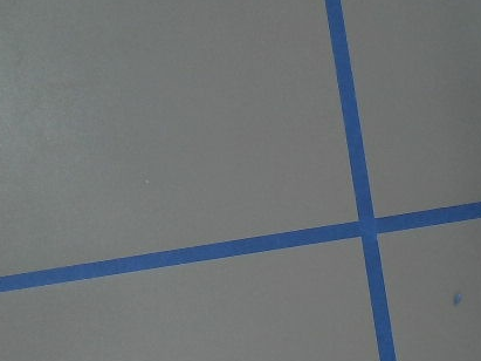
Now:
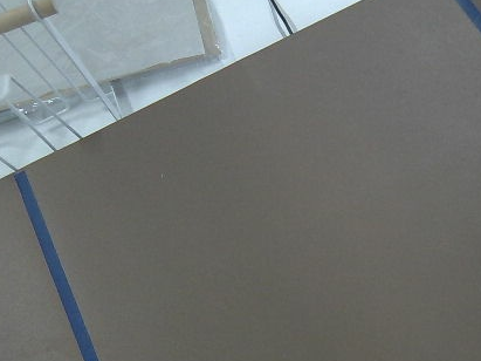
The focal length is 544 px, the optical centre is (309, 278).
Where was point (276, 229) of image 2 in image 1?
out of view
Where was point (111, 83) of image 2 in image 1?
out of view
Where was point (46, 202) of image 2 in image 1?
out of view
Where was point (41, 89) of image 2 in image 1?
out of view
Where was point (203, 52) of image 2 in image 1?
out of view
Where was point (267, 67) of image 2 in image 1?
out of view
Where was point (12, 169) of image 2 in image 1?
out of view
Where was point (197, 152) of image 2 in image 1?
out of view
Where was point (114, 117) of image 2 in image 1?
out of view
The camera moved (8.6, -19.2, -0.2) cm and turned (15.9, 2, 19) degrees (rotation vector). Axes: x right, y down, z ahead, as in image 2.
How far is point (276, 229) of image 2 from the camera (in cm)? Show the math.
In image 1: out of view, so can't triangulate
Depth by eye ≈ 42.5 cm
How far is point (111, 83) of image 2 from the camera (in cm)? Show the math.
In image 1: out of view, so can't triangulate
Depth by eye ≈ 58.3 cm
